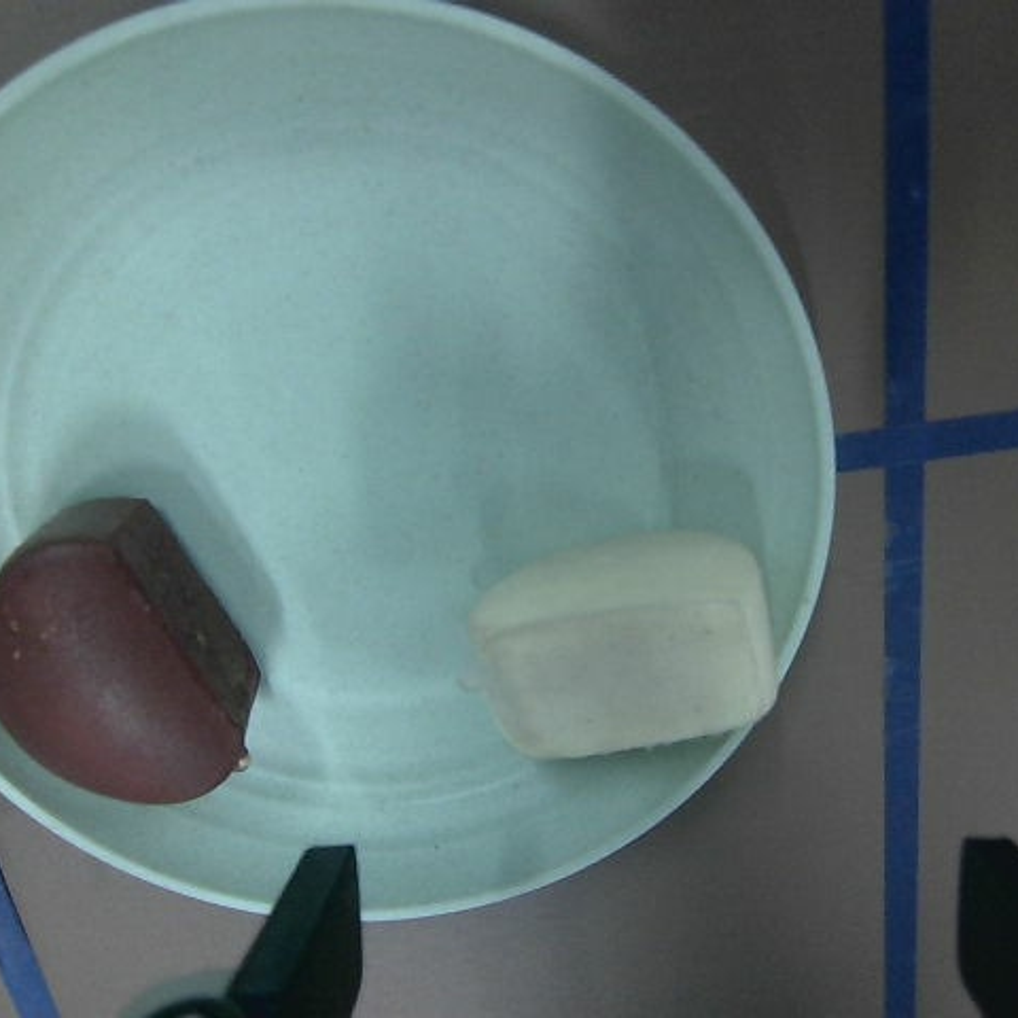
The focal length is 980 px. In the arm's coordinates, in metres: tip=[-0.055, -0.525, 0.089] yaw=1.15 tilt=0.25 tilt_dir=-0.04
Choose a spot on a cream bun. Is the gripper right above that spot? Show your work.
Cream bun: pixel (633, 641)
Going straight down, the gripper lands at: (615, 718)
Offset right in the image ≈ 0.004 m
Offset up in the image ≈ 0.018 m
Image right, in the arm's axes = (cos(yaw), sin(yaw)) = (cos(1.15), sin(1.15)) = (0.408, 0.913)
Image up, in the arm's axes = (-sin(yaw), cos(yaw)) = (-0.913, 0.408)
Move = offset right * image right + offset up * image up = 0.004 * (0.408, 0.913) + 0.018 * (-0.913, 0.408) = (-0.015, 0.011) m
Target = tip + move = (-0.055, -0.525) + (-0.015, 0.011) = (-0.070, -0.514) m
Length of the move = sqrt((-0.015)^2 + 0.011^2) = 0.019 m
Lined up (within 0.02 m)? 0.019 < 0.02, so yes
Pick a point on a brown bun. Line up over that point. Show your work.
Brown bun: pixel (115, 677)
Going straight down, the gripper lands at: (615, 718)
Offset right in the image ≈ -0.098 m
Offset up in the image ≈ 0.014 m
Image right, in the arm's axes = (cos(yaw), sin(yaw)) = (cos(1.15), sin(1.15)) = (0.408, 0.913)
Image up, in the arm's axes = (-sin(yaw), cos(yaw)) = (-0.913, 0.408)
Move = offset right * image right + offset up * image up = -0.098 * (0.408, 0.913) + 0.014 * (-0.913, 0.408) = (-0.053, -0.084) m
Target = tip + move = (-0.055, -0.525) + (-0.053, -0.084) = (-0.108, -0.609) m
Length of the move = sqrt((-0.053)^2 + (-0.084)^2) = 0.099 m
Lined up to begin with (within 0.02 m)? 0.099 >= 0.02, so no
